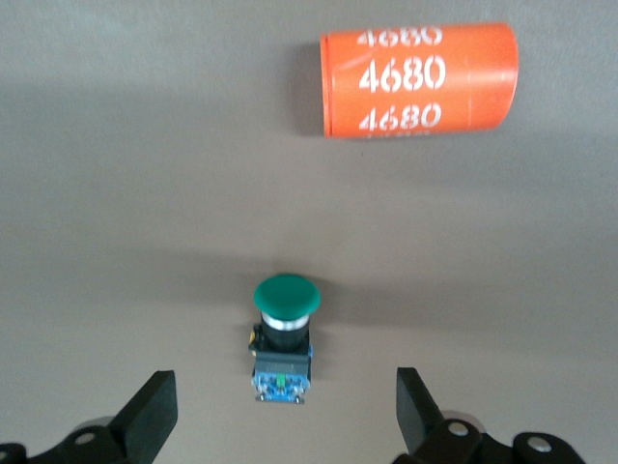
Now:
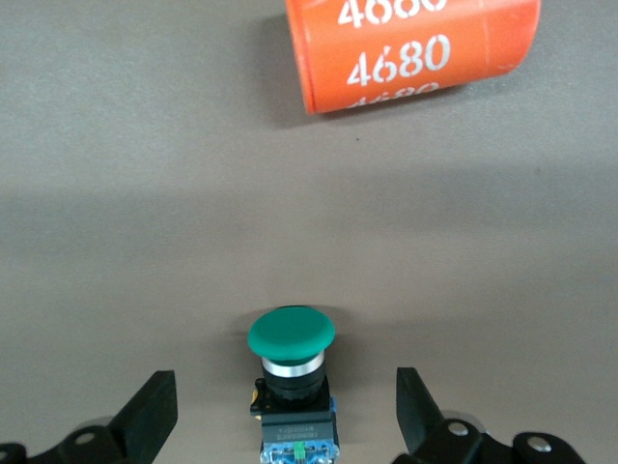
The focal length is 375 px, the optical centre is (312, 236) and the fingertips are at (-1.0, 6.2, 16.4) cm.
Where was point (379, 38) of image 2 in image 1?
[388, 100]
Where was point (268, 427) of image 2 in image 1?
[260, 361]
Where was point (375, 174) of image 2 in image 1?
[371, 183]
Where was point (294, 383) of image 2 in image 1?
[284, 334]
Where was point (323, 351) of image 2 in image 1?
[309, 314]
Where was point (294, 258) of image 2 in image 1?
[297, 238]
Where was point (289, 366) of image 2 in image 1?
[281, 321]
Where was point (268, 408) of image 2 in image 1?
[262, 348]
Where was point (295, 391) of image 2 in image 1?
[284, 339]
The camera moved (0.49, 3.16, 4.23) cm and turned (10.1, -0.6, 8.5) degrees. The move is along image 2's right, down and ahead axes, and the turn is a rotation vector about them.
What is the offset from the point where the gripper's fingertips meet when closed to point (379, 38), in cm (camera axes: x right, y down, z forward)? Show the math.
Same point in image 1: (388, 100)
Lens distortion: small
Corrected for the turn = (388, 100) rotated by (-10.1, 0.6, -8.5) degrees = (373, 161)
Parallax in y = 161 - 38 = 123 px
Pixels from centre = 161 - 236 = -75 px
Depth = (focal length * move down - pixels from centre * move ahead) / parallax = (375 * 3.16 - (-75) * 4.23) / 123 = (1185 - (-317.25)) / 123 = 1502.25 / 123 = 12.2 cm
Right of the camera = (x - centre x) * depth / focal length = (379 - 312) * 12.2 / 375 = 2.2 cm
Down from the camera = (y - centre y) * depth / focal length = (38 - 236) * 12.2 / 375 = -6.4 cm
From the fingertips = (right, down, depth) - fingertips = (2.2, -6.4, 12.2) - (-1.0, 6.2, 16.4) = (3.2, -12.6, -4.2) cm
Would the fingertips close on that exact spot? no
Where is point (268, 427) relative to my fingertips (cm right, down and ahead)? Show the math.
Same point in image 1: (260, 361)
Lens distortion: small, but the point shifts too little to triangulate reliably
Depth: about 17.0 cm
Right of the camera = (x - centre x) * depth / focal length = (268 - 312) * 17.0 / 375 = -2.0 cm
Down from the camera = (y - centre y) * depth / focal length = (427 - 236) * 17.0 / 375 = 8.7 cm
From the fingertips = (right, down, depth) - fingertips = (-2.0, 8.7, 17.0) - (-1.0, 6.2, 16.4) = (-1.0, 2.5, 0.6) cm
Would the fingertips close on that exact spot? no
